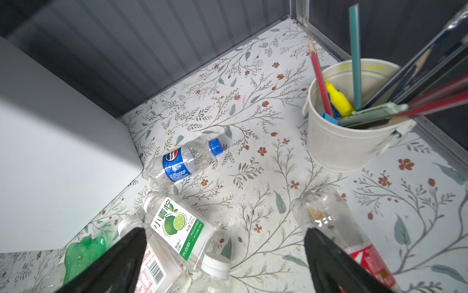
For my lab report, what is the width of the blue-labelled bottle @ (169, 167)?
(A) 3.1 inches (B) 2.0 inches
(B) 2.0 inches
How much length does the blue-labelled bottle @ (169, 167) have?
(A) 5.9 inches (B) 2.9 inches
(A) 5.9 inches
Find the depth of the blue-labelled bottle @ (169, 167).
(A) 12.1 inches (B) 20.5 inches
(A) 12.1 inches
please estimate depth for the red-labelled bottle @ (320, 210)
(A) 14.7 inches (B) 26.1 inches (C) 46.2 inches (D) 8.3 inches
(D) 8.3 inches
